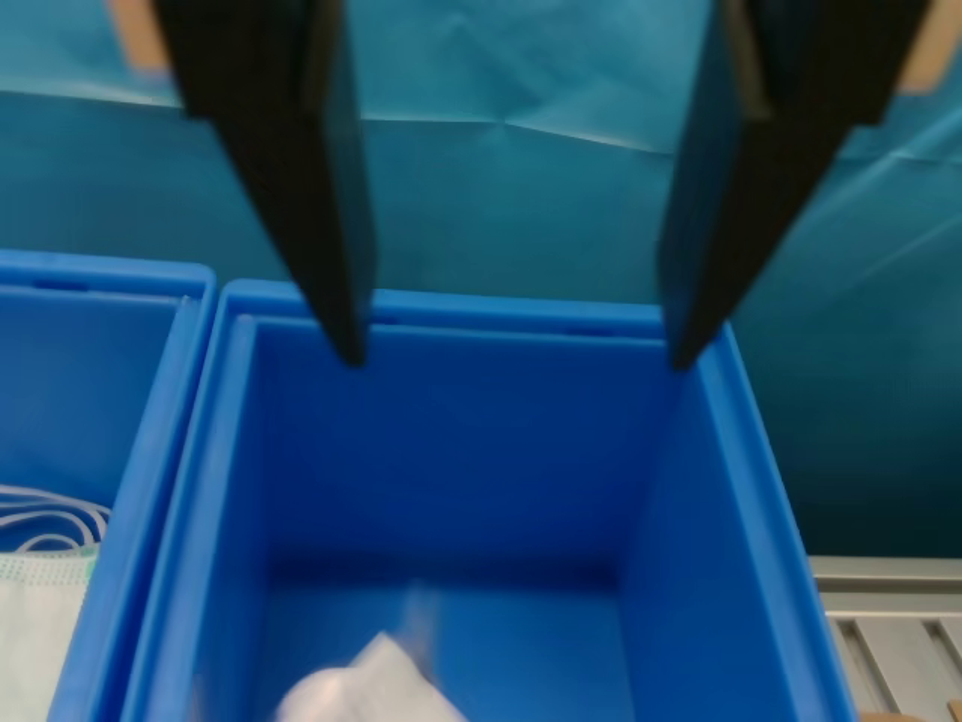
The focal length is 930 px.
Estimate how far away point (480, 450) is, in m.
0.308
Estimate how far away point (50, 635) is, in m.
0.301
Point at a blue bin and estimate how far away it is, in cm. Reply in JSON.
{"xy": [582, 495], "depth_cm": 32.6}
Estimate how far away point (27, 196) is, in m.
0.408
